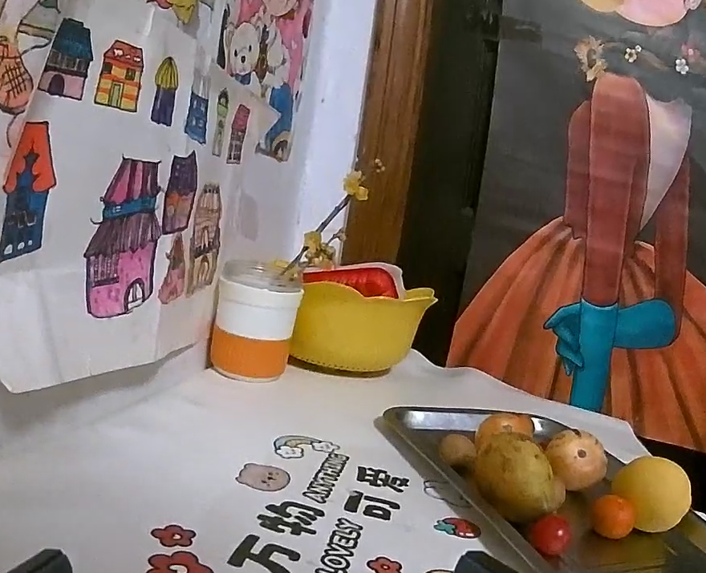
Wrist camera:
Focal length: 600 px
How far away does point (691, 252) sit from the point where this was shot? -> About 987 mm
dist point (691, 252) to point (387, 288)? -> About 684 mm
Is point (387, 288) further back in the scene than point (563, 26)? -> No
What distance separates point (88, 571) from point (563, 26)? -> About 1115 mm
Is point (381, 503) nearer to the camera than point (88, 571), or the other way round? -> Point (88, 571)
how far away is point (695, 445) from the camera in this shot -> About 1009 mm
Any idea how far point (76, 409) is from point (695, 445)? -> About 1104 mm
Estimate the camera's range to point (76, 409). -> About 365 mm
